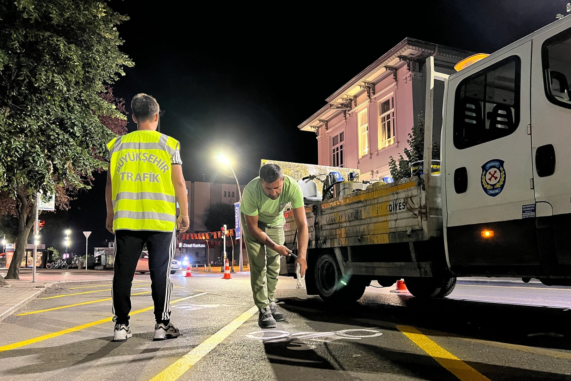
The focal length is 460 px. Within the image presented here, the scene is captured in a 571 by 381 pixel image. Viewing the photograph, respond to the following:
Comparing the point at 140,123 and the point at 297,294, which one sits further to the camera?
the point at 297,294

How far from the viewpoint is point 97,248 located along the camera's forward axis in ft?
179

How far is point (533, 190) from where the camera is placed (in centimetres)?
412

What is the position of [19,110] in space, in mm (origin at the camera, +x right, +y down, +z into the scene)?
(-5568, -1678, 9727)

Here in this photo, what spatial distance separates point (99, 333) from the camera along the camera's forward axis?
4.62 metres

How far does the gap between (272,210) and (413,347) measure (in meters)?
2.01

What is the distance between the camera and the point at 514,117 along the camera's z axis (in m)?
4.42

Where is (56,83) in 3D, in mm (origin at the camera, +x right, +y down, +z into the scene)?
(-4658, -2172, 9438)

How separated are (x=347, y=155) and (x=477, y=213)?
24.1 m

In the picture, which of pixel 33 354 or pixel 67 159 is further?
pixel 67 159

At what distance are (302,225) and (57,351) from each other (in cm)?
245

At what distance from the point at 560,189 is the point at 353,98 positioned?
2465 cm

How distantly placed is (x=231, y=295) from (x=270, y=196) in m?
4.92

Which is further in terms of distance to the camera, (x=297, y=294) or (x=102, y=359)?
(x=297, y=294)

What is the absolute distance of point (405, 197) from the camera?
5.43 m

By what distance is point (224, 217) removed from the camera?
2689 inches

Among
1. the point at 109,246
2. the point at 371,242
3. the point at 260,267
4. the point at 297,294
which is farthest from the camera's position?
the point at 109,246

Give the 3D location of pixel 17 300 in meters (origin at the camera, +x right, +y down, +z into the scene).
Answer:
(-4.45, 1.83, 7.71)

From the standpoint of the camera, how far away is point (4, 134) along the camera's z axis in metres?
9.00

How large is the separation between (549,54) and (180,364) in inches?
164

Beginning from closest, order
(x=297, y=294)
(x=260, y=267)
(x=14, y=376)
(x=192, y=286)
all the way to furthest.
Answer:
(x=14, y=376) < (x=260, y=267) < (x=297, y=294) < (x=192, y=286)

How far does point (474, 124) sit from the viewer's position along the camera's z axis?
4.92 m

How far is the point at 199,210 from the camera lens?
72.1 m
